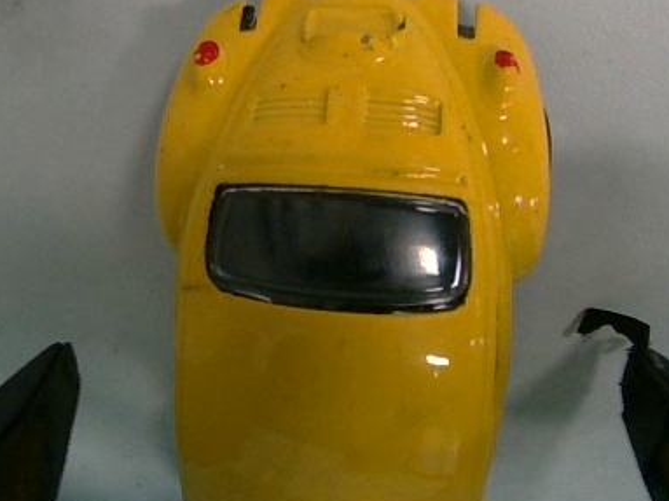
As the crow flies, pixel <423, 280> to the yellow beetle toy at <346, 247> is 0.8 cm.
Looking through the camera, the yellow beetle toy at <346, 247> is about 7.0 cm away.
The picture puts pixel <606, 178> at a depth of 9.7 cm.
Measured from the camera, pixel <231, 489> is 8.2 cm away.
Of pixel <509, 402> and pixel <255, 461>, the one farther from the camera is pixel <509, 402>.
Seen from the camera, pixel <41, 243> lies at a depth of 10.9 cm.
